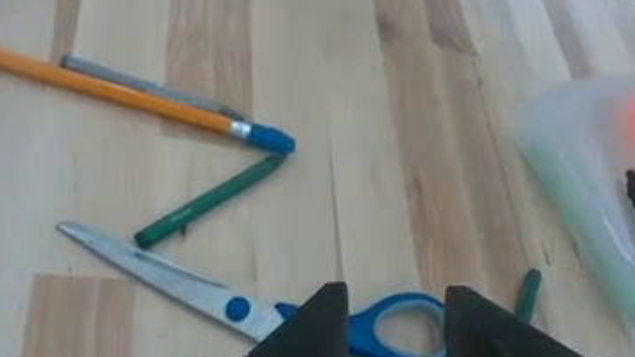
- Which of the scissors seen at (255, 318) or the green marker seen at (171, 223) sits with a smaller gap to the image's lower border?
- The scissors.
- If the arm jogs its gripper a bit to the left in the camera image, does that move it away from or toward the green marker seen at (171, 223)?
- Toward.
